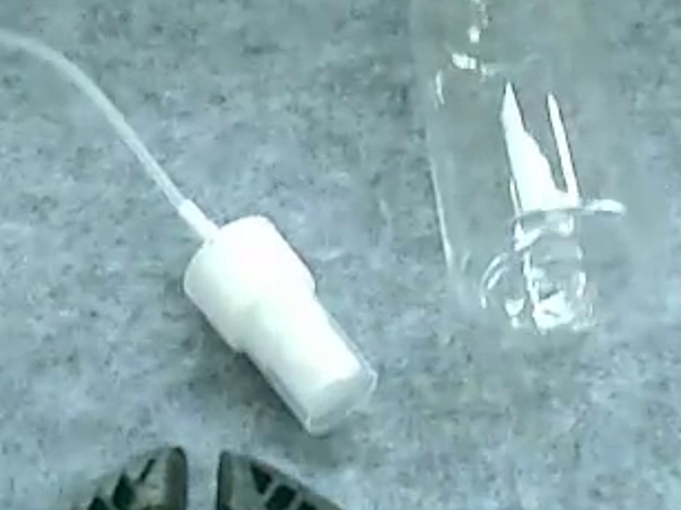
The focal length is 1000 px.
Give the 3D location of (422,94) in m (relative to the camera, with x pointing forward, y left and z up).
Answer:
(0.256, -0.021, 0.041)

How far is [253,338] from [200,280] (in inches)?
0.67

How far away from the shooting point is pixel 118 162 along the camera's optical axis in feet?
0.785

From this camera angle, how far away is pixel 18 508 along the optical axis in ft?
0.614

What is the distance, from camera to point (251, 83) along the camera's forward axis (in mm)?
256

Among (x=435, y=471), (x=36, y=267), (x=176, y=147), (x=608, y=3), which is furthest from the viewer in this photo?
(x=608, y=3)

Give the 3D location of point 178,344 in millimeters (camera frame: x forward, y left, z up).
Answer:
(210, 34, -19)

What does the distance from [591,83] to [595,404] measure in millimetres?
92

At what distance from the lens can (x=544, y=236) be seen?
23.0 cm

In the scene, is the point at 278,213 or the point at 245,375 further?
the point at 278,213

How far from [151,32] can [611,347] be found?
0.143 meters

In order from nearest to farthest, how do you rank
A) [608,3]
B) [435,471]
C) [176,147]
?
[435,471] < [176,147] < [608,3]

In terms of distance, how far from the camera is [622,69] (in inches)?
10.34

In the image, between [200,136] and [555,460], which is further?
[200,136]

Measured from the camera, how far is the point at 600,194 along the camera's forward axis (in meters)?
0.238

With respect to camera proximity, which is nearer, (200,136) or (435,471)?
(435,471)

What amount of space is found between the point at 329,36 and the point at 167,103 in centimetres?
4.8

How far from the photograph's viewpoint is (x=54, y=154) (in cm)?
24.1

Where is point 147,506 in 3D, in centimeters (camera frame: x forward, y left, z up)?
(11.4, 2.2, -2.9)

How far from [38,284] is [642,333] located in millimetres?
131

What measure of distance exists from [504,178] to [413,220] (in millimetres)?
25

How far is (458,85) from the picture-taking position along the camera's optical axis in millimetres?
257

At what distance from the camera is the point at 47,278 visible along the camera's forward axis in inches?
8.62
